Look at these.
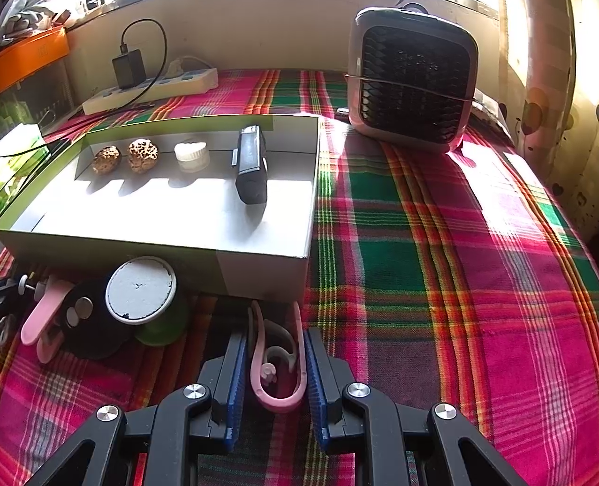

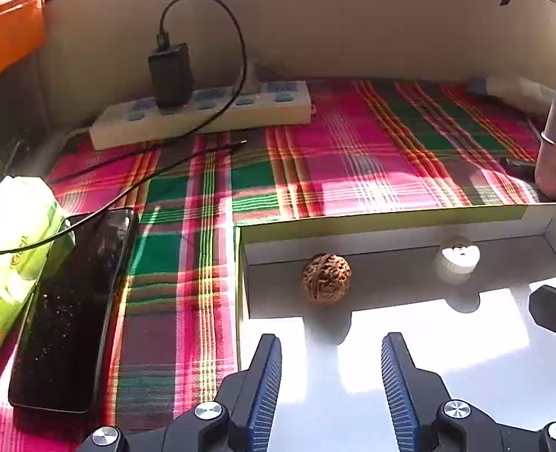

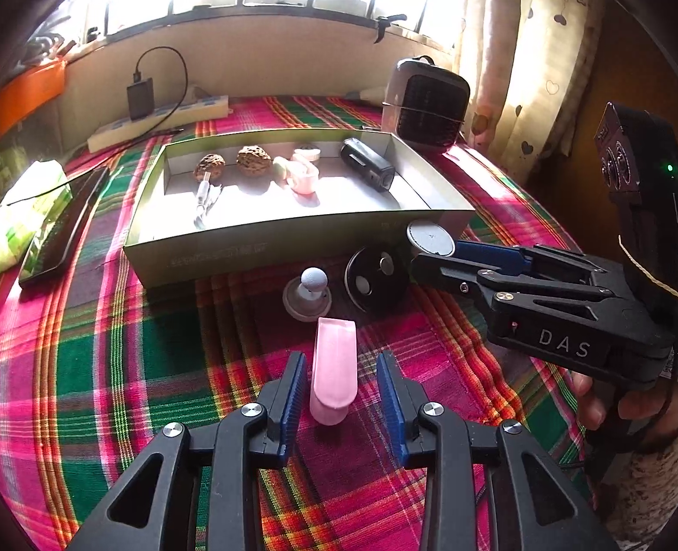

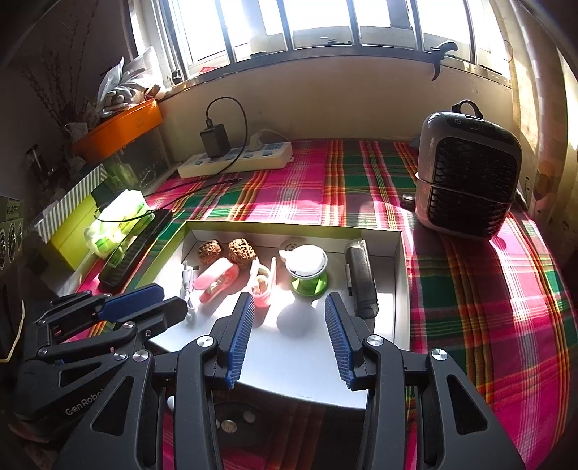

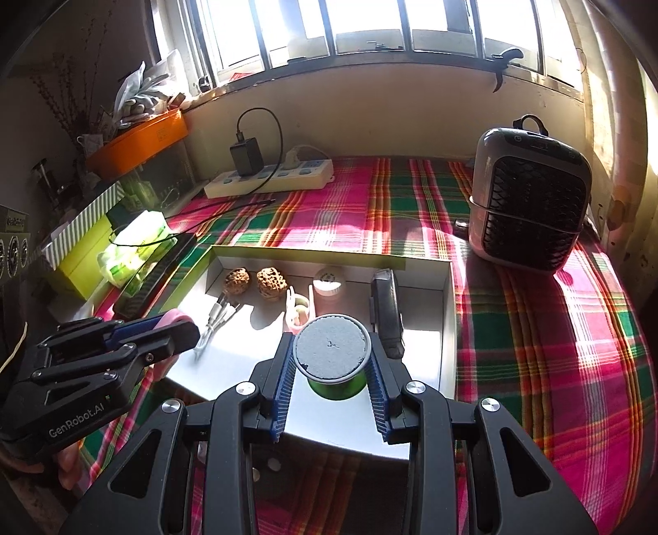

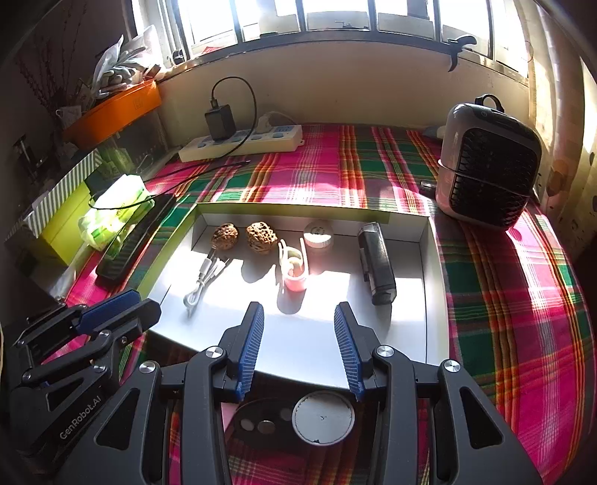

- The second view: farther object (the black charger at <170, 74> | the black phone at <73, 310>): black charger
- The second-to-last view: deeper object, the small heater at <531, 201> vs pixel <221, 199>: pixel <221, 199>
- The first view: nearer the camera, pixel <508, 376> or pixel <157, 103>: pixel <508, 376>
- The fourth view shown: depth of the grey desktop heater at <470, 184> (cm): 15.3
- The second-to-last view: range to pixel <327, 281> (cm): 21.1
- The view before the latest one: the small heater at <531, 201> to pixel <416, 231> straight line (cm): 13.7
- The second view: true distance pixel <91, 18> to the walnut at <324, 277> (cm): 46.6
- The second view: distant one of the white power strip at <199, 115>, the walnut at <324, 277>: white power strip
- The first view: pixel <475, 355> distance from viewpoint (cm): 12.1
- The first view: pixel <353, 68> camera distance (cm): 22.3
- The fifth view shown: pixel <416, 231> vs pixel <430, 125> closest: pixel <416, 231>
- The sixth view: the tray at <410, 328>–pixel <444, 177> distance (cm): 15.9
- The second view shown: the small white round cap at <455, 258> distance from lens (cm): 19.6
